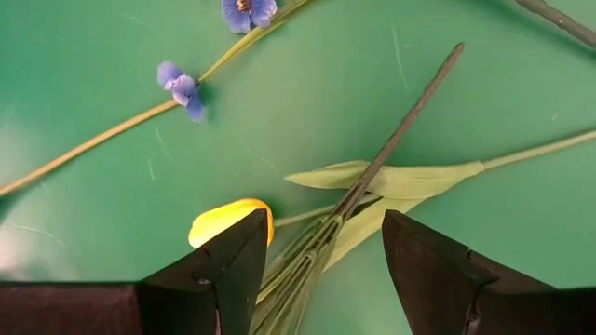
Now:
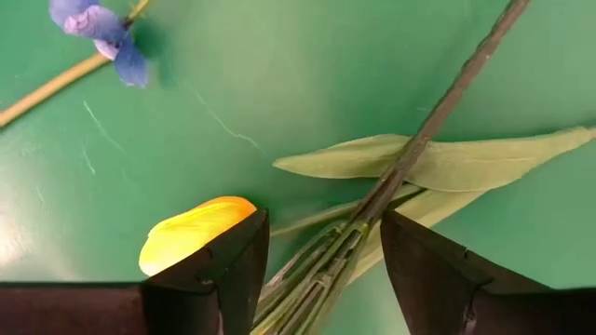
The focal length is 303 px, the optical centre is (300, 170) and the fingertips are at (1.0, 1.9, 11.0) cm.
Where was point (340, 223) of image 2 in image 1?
[325, 217]
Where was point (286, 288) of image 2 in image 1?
[284, 263]
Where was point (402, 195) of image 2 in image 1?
[367, 200]
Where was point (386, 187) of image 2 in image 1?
[356, 194]
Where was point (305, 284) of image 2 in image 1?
[299, 258]
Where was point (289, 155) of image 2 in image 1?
[293, 172]
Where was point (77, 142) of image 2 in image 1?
[146, 157]
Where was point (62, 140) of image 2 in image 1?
[135, 155]
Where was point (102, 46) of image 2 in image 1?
[178, 96]
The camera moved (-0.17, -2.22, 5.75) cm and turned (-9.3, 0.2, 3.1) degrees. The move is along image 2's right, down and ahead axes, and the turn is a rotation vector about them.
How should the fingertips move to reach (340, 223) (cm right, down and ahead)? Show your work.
Same point in image 1: (325, 217)
Lens distortion: small
Corrected for the turn = (325, 217) rotated by (9.3, -0.2, -3.1) degrees = (325, 166)
Shift in y = 166 - 223 = -57 px
Pixels from centre = 166 - 170 = -4 px
Depth = (focal length * move down - pixels from centre * move ahead) / shift = (303 * (-2.22) - (-4) * 5.75) / (-57) = (-672.66 - (-23)) / (-57) = -649.66 / (-57) = 11.4 cm
Right of the camera = (x - centre x) * depth / focal length = (340 - 300) * 11.4 / 303 = 1.5 cm
Down from the camera = (y - centre y) * depth / focal length = (223 - 170) * 11.4 / 303 = 2.0 cm
From the fingertips = (right, down, depth) - fingertips = (1.5, 2.0, 11.4) - (1.0, 1.9, 11.0) = (0.5, 0.1, 0.4) cm
Would closing now pinch that exact spot? yes
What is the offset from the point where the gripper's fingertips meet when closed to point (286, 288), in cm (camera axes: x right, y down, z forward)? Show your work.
Same point in image 1: (284, 263)
Lens distortion: small
Corrected for the turn = (284, 263) rotated by (9.3, -0.2, -3.1) degrees = (287, 212)
Shift in y = 212 - 288 = -76 px
Pixels from centre = 212 - 170 = 42 px
Depth = (focal length * move down - pixels from centre * move ahead) / shift = (303 * (-2.22) - 42 * 5.75) / (-76) = (-672.66 - 241.5) / (-76) = -914.16 / (-76) = 12.0 cm
Right of the camera = (x - centre x) * depth / focal length = (286 - 300) * 12.0 / 303 = -0.6 cm
Down from the camera = (y - centre y) * depth / focal length = (288 - 170) * 12.0 / 303 = 4.7 cm
From the fingertips = (right, down, depth) - fingertips = (-0.6, 4.7, 12.0) - (1.0, 1.9, 11.0) = (-1.6, 2.8, 1.0) cm
Would closing now pinch that exact spot? no
